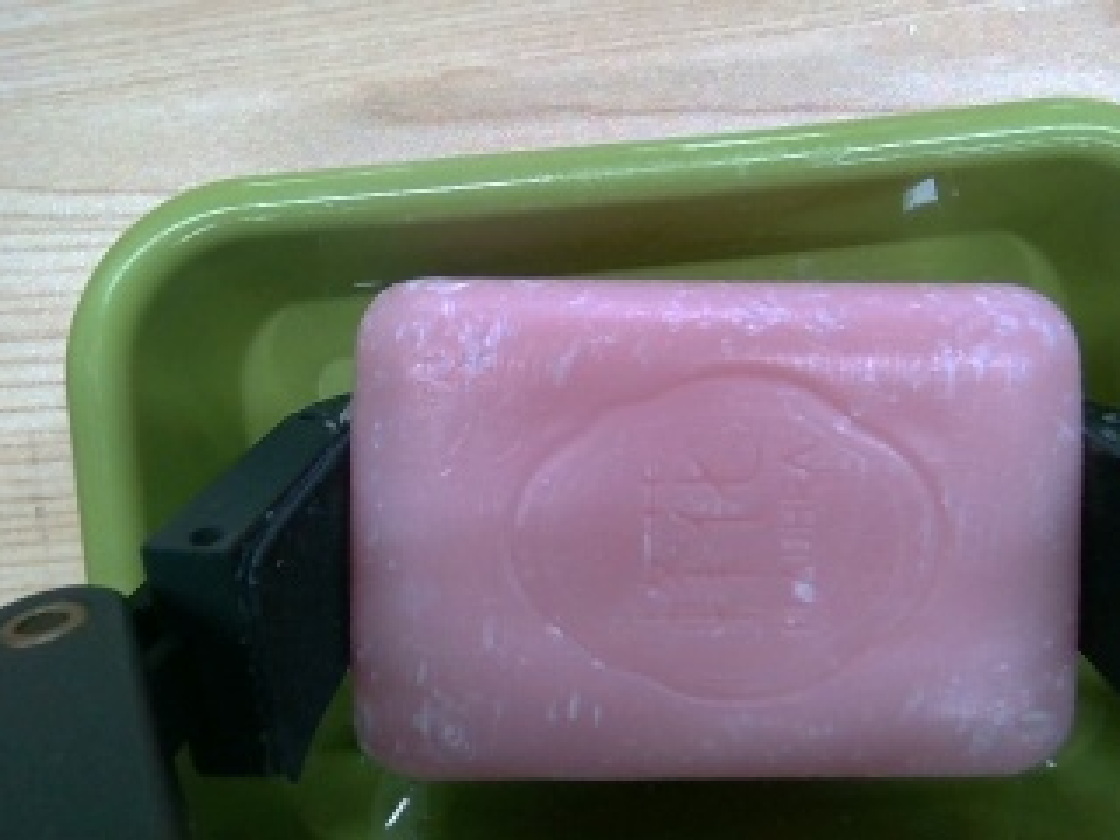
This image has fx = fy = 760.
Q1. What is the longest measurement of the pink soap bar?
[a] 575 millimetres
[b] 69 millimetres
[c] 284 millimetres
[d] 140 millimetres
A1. b

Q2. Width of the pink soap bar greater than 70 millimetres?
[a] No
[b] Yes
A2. a

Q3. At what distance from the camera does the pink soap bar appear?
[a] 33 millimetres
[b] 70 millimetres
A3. b

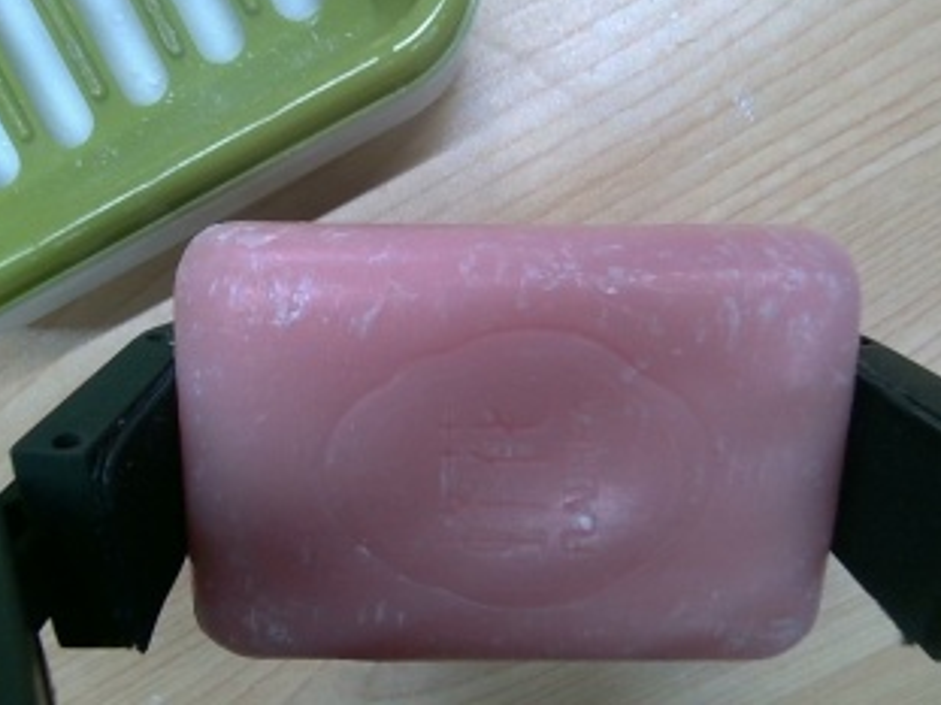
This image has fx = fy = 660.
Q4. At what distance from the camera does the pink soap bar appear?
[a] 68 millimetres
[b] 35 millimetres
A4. a

